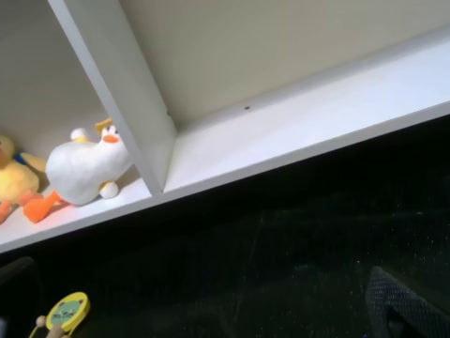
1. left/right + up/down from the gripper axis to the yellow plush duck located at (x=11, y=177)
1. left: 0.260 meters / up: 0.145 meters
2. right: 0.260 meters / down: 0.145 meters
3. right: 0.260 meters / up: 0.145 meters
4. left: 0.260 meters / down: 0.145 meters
4.
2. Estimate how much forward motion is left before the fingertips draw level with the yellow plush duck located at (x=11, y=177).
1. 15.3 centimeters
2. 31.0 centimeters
2.
